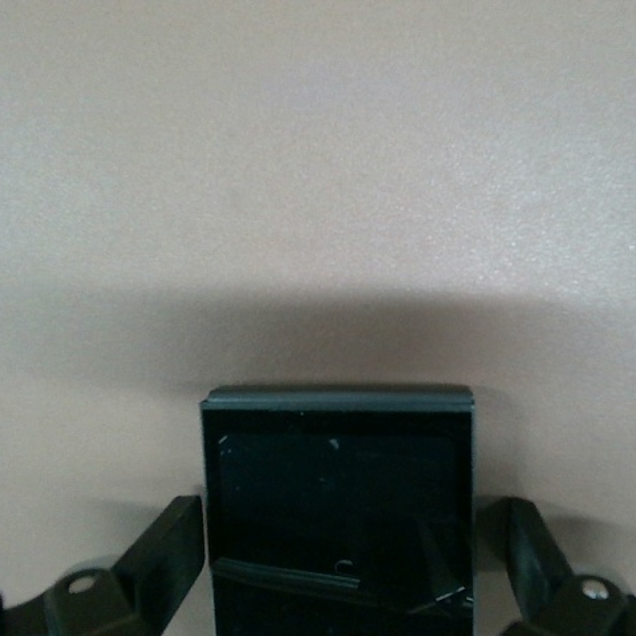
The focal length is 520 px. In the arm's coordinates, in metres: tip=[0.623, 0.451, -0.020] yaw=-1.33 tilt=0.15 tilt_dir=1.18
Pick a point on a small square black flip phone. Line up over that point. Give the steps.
Small square black flip phone: at (338, 515)
Spot straight below the gripper: (359, 510)
Gap right in the picture ≈ 0.000 m
Gap up in the picture ≈ 0.011 m
Picture right, in the arm's axes = (cos(yaw), sin(yaw)) = (cos(-1.33), sin(-1.33)) = (0.238, -0.971)
Picture up, in the arm's axes = (-sin(yaw), cos(yaw)) = (0.971, 0.238)
Move = gap right × picture right + gap up × picture up = 0.000 × (0.238, -0.971) + 0.011 × (0.971, 0.238) = (0.011, 0.003) m
Target = tip + move = (0.623, 0.451) + (0.011, 0.003) = (0.634, 0.454) m
Length of the move = √(0.011² + 0.003²) = 0.011 m
Lined up already (within 0.02 m)? 0.011 < 0.02, so yes
